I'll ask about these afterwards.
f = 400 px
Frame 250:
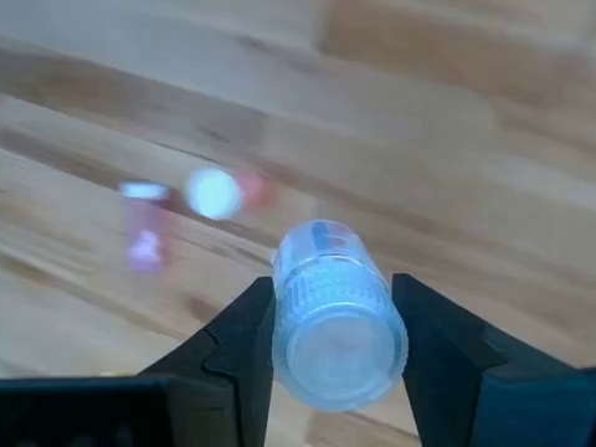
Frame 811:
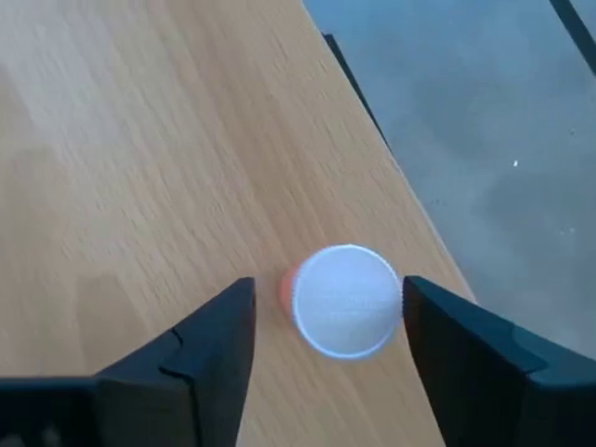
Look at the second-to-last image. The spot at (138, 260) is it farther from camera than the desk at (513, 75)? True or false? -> True.
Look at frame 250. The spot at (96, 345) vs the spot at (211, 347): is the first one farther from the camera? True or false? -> True.
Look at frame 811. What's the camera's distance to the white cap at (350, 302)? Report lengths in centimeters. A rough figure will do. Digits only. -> 9
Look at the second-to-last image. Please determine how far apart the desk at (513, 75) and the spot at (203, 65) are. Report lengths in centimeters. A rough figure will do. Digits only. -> 20
